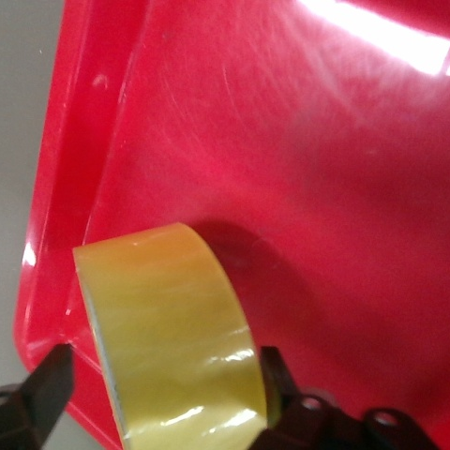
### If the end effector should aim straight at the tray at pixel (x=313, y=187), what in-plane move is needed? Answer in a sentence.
In the plane at right angles to the fingers, the tool must move to align with the tray by 65 mm to the right and 77 mm up.

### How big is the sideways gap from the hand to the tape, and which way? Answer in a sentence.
For the fingers to line up with the tape, the hand should shift 3 mm to the right.

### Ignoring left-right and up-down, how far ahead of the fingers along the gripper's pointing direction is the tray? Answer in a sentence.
The axial distance from the jaws to the tray is 8 mm.

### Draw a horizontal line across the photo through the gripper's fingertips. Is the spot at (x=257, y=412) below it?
Yes.

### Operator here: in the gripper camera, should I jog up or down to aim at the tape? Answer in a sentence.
To face the tape head-on, the arm should shift in its camera frame up.

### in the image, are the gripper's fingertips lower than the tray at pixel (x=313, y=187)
Yes.

